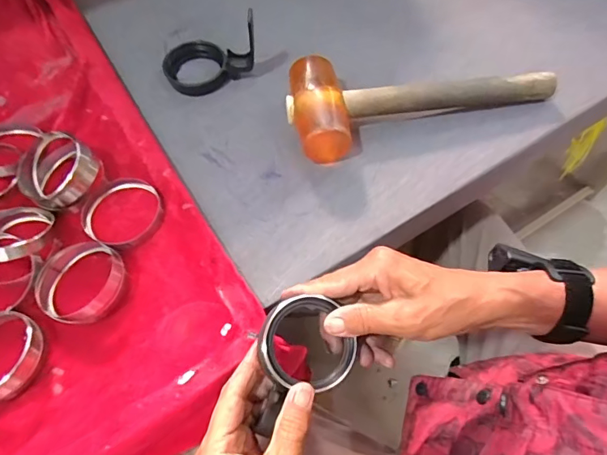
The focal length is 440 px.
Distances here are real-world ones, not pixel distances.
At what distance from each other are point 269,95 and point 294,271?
0.219 metres

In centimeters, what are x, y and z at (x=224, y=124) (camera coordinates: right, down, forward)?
(-8.8, -11.6, 50.6)

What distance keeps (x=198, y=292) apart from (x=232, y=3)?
0.406m

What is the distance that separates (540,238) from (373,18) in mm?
890

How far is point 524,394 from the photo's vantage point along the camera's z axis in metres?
0.267

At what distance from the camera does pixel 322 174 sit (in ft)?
1.532

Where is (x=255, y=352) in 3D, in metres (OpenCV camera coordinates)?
(-0.036, 0.095, 0.338)

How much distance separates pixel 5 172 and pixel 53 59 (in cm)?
17.0

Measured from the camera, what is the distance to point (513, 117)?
1.626ft

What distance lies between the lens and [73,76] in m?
0.531

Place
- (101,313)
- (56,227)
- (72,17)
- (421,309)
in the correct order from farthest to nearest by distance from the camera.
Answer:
(72,17), (56,227), (101,313), (421,309)

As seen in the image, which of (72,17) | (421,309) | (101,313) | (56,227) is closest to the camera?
(421,309)

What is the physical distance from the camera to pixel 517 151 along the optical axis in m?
0.473

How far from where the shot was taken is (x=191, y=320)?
393mm

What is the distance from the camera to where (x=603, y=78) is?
527 mm

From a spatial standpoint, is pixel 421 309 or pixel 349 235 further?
pixel 349 235

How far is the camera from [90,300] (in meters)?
0.399

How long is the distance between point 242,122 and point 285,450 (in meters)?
0.346

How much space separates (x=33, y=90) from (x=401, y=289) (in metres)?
0.478

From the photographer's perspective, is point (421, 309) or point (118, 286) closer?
point (421, 309)

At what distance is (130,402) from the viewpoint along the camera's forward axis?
366mm

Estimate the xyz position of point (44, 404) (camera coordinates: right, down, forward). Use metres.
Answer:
(-0.205, 0.141, 0.369)

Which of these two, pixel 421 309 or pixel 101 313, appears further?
pixel 101 313
